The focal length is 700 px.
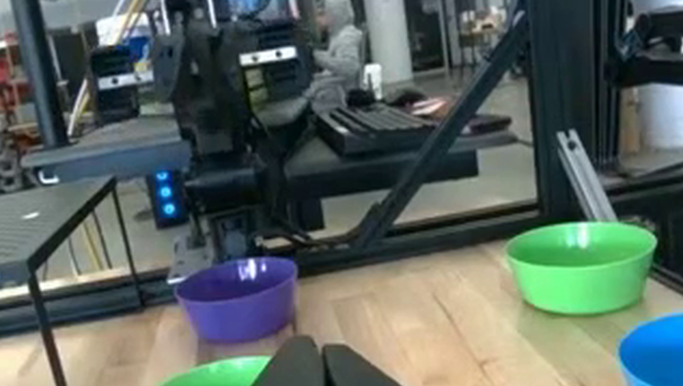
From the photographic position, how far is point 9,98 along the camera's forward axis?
413.0cm

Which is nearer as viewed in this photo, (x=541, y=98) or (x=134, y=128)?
(x=541, y=98)

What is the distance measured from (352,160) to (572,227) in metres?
0.39

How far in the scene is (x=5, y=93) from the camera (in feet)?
13.51

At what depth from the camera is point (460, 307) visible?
0.61 metres

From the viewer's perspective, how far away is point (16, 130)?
13.521 ft

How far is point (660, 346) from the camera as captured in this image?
1.438ft

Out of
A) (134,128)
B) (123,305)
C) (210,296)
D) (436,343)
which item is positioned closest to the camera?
(436,343)

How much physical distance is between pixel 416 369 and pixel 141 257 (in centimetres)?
43.2

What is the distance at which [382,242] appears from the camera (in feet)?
2.56

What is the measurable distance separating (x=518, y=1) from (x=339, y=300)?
35.7cm

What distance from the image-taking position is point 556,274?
563 mm

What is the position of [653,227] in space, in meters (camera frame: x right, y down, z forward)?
(0.351, 0.041, 0.832)

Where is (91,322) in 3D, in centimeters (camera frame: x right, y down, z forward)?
(-26.9, 13.9, 71.9)

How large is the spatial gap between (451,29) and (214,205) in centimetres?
359.1

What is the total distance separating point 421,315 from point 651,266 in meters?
0.20

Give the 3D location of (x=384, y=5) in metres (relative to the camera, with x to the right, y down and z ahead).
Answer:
(0.224, -1.034, 4.033)

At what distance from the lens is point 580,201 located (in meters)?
0.73

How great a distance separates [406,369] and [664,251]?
1.519ft

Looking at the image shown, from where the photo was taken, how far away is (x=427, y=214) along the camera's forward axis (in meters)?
0.88

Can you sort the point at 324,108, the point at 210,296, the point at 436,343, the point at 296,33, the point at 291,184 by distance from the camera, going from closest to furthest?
the point at 436,343 < the point at 296,33 < the point at 210,296 < the point at 291,184 < the point at 324,108

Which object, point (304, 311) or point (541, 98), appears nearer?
point (304, 311)

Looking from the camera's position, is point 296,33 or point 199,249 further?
point 199,249
